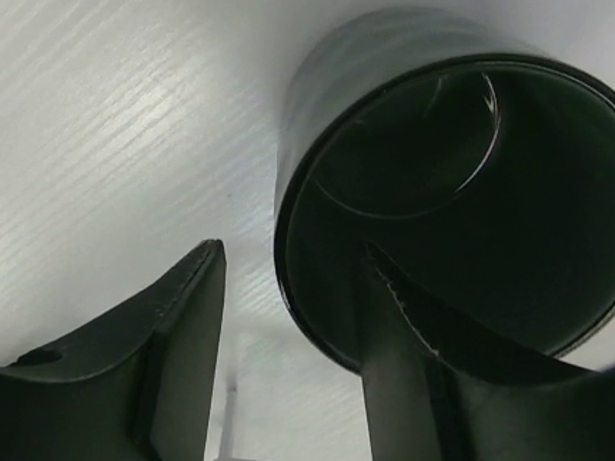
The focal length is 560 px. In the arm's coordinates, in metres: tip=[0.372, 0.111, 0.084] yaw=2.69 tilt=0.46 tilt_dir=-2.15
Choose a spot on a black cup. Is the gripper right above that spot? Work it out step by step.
Black cup: at (441, 144)
Going straight down, the gripper lands at: (286, 253)
Error right in the image ≈ 0.060 m
Error up in the image ≈ 0.008 m
Image right, in the arm's axes = (cos(yaw), sin(yaw)) = (cos(2.69), sin(2.69)) = (-0.900, 0.436)
Image up, in the arm's axes = (-sin(yaw), cos(yaw)) = (-0.436, -0.900)
Move = error right · image right + error up · image up = 0.060 · (-0.900, 0.436) + 0.008 · (-0.436, -0.900) = (-0.057, 0.019) m
New position = tip + move = (0.372, 0.111) + (-0.057, 0.019) = (0.315, 0.130) m
Distance to move = √((-0.057)² + 0.019²) = 0.060 m
Lined up (within 0.02 m)? 0.060 ≥ 0.02, so no
